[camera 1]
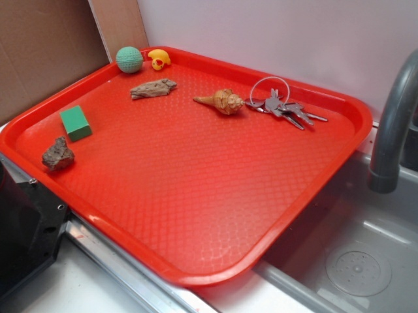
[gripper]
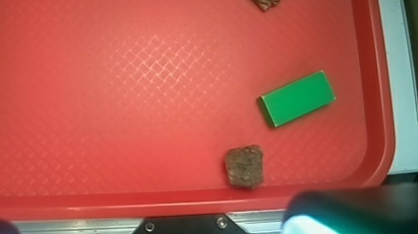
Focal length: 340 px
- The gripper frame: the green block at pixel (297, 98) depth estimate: 279 millimetres
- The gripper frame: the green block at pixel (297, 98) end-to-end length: 63 millimetres
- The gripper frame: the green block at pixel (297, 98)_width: 29 millimetres
